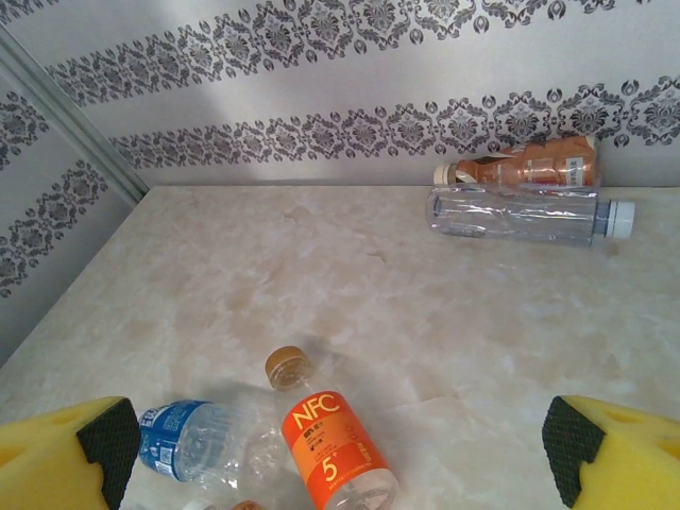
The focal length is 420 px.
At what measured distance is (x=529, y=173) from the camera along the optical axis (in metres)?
0.405

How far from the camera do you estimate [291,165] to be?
0.607 meters

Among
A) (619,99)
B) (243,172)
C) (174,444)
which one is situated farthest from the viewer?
(243,172)

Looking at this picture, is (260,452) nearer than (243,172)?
Yes

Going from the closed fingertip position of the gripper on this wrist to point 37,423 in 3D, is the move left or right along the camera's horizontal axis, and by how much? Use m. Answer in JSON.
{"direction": "left", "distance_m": 0.056}

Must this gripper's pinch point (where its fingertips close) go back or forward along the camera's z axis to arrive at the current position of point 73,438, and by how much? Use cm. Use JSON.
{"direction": "back", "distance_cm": 2.1}

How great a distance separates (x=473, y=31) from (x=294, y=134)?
0.260 metres

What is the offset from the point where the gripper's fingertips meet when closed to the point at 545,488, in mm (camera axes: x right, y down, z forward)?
(141, 123, 192)

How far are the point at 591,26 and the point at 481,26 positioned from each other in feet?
0.282

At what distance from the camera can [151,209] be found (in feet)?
2.395

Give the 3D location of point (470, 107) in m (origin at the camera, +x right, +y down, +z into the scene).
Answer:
(0.135, -0.158, 0.433)

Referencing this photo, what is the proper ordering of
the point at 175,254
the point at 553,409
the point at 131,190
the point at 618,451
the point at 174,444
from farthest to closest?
the point at 131,190
the point at 175,254
the point at 174,444
the point at 553,409
the point at 618,451

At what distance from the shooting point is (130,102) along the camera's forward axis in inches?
24.68

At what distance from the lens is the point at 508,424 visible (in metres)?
0.319

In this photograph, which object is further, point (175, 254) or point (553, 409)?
point (175, 254)

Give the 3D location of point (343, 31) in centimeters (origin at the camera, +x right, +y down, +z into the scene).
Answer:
(0.3, -22.9, 41.7)

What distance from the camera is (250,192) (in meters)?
0.651

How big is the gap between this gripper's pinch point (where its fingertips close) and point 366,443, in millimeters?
230

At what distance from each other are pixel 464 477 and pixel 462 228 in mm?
237

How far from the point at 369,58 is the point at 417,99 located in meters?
0.066

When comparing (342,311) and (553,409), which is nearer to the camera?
(553,409)

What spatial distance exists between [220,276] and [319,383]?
0.234 m

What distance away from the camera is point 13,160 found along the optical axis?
64.2cm

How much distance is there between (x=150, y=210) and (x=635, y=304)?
2.314ft

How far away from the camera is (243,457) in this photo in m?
0.373

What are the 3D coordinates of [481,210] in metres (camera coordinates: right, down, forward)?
(0.144, -0.049, 0.424)

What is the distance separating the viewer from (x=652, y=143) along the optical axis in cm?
39.1
